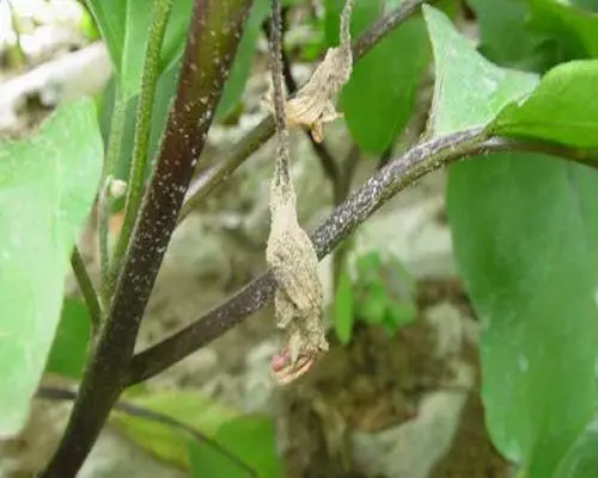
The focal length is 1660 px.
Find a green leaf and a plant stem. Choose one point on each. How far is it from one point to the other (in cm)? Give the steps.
Green leaf: at (467, 80), depth ≈ 28.8 cm
Plant stem: at (105, 190), depth ≈ 27.7 cm
Difference in the image plane ≈ 6.5 cm
Depth difference = 28.8 - 27.7 = 1.1 cm
Distance = √(difference in the image plane² + depth difference²) = √(6.5² + 1.1²) = 6.6 cm
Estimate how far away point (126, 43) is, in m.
0.285
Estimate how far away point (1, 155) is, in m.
0.255
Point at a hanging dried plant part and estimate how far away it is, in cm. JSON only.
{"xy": [294, 285], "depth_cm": 24.1}
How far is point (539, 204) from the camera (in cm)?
34.4
